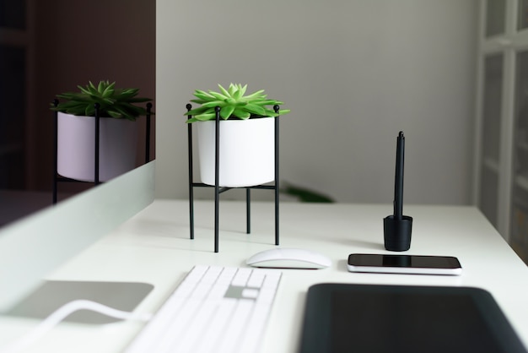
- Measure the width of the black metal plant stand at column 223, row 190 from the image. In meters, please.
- 0.119 m
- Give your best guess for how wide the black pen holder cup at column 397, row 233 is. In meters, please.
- 0.036 m
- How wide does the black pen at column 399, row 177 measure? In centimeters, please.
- 1.0 cm
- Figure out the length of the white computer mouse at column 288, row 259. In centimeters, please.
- 10.2 cm
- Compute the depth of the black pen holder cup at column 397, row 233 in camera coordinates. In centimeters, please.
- 146.2 cm
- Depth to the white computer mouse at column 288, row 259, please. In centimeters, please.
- 136.1 cm
